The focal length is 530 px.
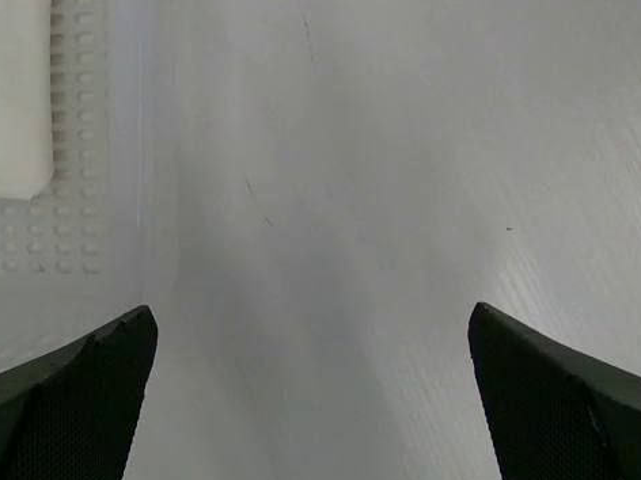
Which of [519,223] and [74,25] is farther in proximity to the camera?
[74,25]

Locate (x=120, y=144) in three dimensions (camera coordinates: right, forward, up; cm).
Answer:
(-9.6, 25.3, 4.6)

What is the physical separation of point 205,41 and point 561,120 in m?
0.159

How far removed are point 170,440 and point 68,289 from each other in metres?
0.090

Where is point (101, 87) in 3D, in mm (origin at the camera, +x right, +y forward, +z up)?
(-105, 253, 73)

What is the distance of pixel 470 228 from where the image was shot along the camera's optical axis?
0.747ft

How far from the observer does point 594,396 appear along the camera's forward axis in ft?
0.272

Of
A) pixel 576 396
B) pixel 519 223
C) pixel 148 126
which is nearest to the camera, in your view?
pixel 576 396

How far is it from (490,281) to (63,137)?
212 millimetres

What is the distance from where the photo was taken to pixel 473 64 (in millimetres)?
224

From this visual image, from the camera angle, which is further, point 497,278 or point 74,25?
point 74,25

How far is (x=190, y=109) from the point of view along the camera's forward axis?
0.809 feet

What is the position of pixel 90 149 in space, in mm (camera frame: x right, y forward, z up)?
(-112, 256, 44)

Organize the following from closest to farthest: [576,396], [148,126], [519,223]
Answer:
[576,396] < [519,223] < [148,126]

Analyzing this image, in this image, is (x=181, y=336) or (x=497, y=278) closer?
(x=497, y=278)

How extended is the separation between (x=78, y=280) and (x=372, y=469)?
0.169 metres

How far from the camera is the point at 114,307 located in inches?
10.18

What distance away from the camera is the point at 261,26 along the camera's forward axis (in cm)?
23.9

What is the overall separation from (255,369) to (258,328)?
0.020m

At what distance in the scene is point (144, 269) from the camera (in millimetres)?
255

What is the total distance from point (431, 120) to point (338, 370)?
0.389ft

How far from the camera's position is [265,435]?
0.249 meters

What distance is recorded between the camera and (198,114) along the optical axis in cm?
24.6
